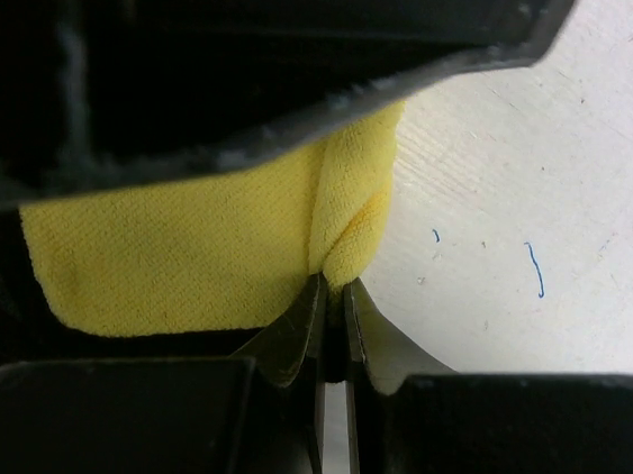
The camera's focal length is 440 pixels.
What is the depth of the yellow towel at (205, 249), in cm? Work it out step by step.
True span: about 10.8 cm
Opposite edges: (45, 293), (388, 199)
Span in the image = sqrt((388 - 45)^2 + (293 - 199)^2) = 356 px
Distance = focal length * true span / span in the image = 440 * 10.8 / 356 = 13.3 cm
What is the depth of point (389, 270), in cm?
16.3
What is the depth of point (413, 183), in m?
0.161
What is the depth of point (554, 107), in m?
0.166
